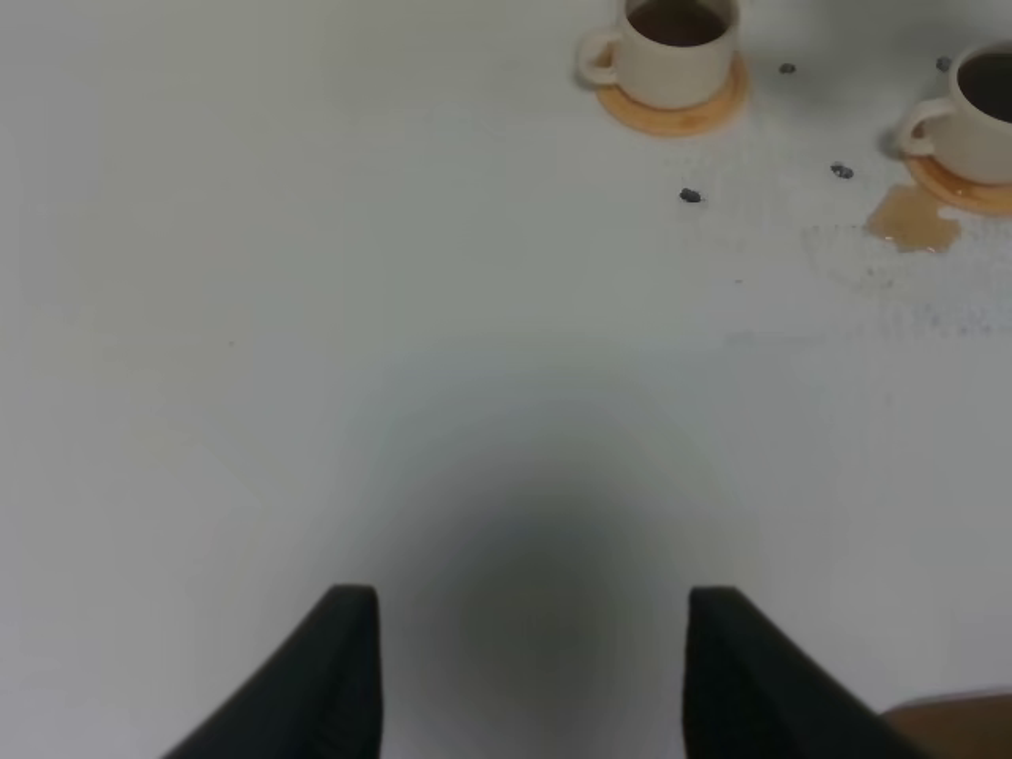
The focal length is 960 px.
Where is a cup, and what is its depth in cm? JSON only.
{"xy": [669, 78], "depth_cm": 43.9}
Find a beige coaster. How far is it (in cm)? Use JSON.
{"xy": [698, 119], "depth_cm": 45.8}
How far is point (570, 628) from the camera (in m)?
0.338
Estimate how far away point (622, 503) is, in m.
0.362
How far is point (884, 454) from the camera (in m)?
0.372
